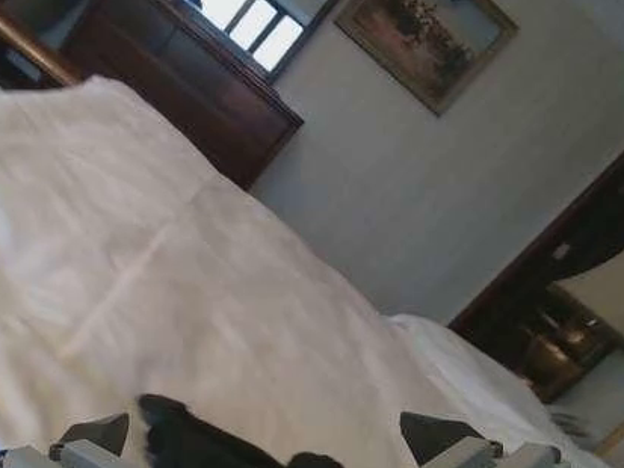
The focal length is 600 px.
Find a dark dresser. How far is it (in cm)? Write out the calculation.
Position in the image: (132, 38)
Endpoints: (86, 7), (277, 152)
Size in the image = √((277 - 86)² + (152 - 7)²) = 240 px
Real size ≈ 112.8 cm
Distance = focal length × real size / size in the image = 600 × 112.8 / 240 = 282.0 cm
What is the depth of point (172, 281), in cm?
61.1
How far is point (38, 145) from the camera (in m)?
0.704
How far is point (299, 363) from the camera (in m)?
0.713
